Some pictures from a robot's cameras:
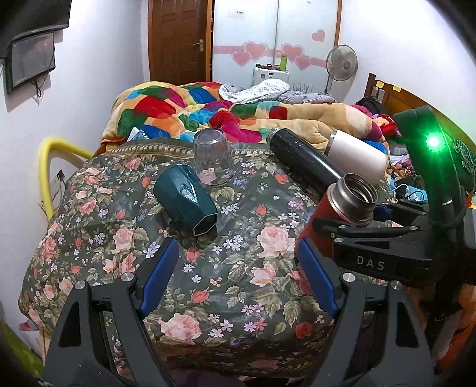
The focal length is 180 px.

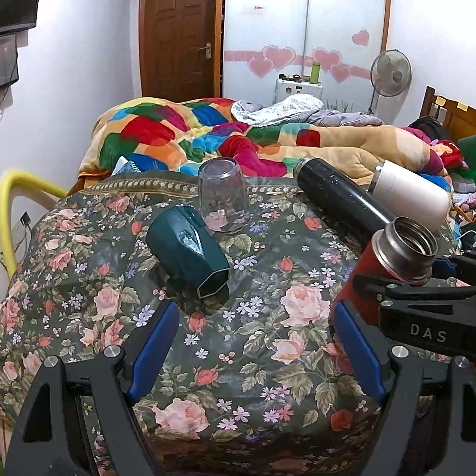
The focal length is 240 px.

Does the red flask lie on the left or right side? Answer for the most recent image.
Right
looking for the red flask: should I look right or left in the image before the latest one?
Right
